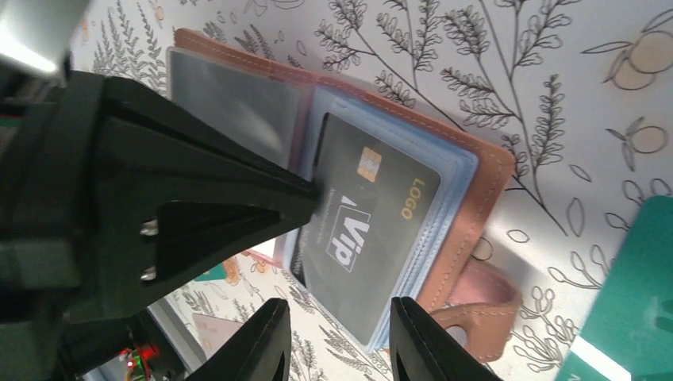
Should someone who says the teal-green card located at (622,344) appears left of the gripper in the wrist camera view be corrected?
A. no
B. yes
Answer:
B.
Tapping the card holder located at (463,283) on its left edge sends it which way, away from the centre or toward the centre of the image?
A. toward the centre
B. away from the centre
Answer:
B.
